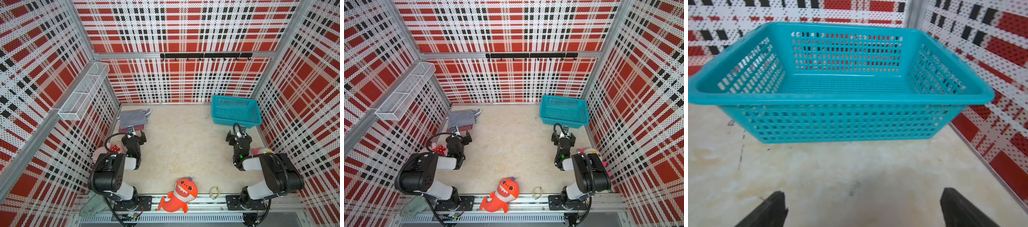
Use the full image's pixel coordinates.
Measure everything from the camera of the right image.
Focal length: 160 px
For alignment with the teal basket near x=830, y=99, the direction of travel is left.
In this image, the depth of the teal basket near x=830, y=99 is roughly 17.6 centimetres.
The tool-frame vertical offset from the gripper line to the teal basket near x=830, y=99 comes out to 2.1 centimetres up.
